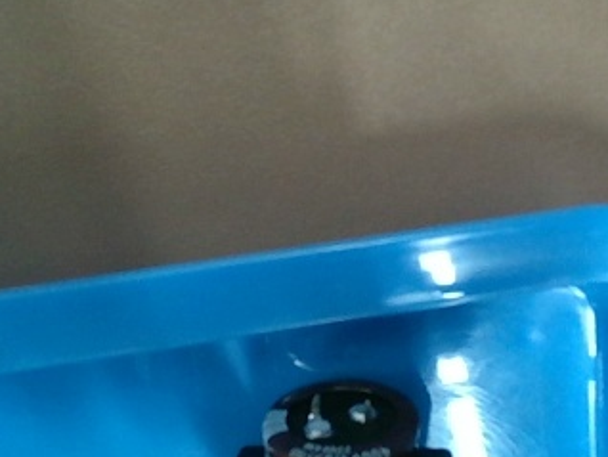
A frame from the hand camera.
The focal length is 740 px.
<question>Ranking the spot at (392, 303) and the spot at (132, 65) by distance from the camera, which comes out farther? Answer in a sentence.</question>
<answer>The farther one is the spot at (132, 65).</answer>
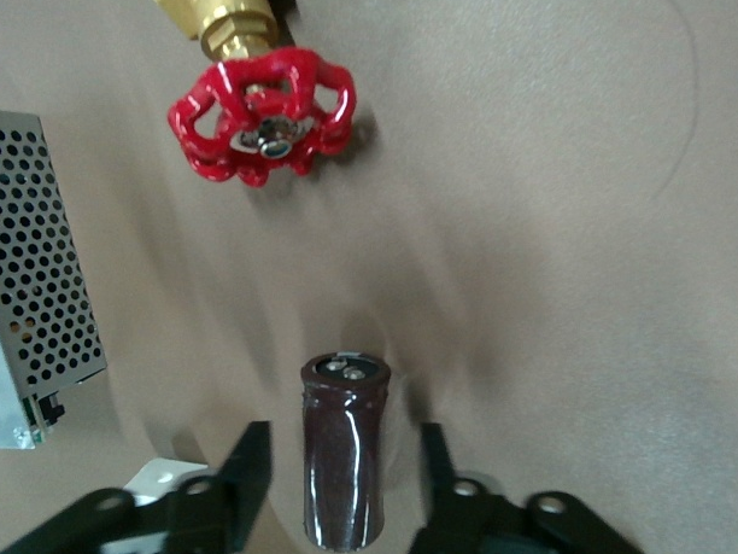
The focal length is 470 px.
<question>Ranking the dark brown capacitor at pixel (343, 455) and the red-handled brass valve at pixel (262, 118) by distance from the camera, which comes out farther? Answer in a sentence.</question>
<answer>The farther one is the dark brown capacitor.</answer>
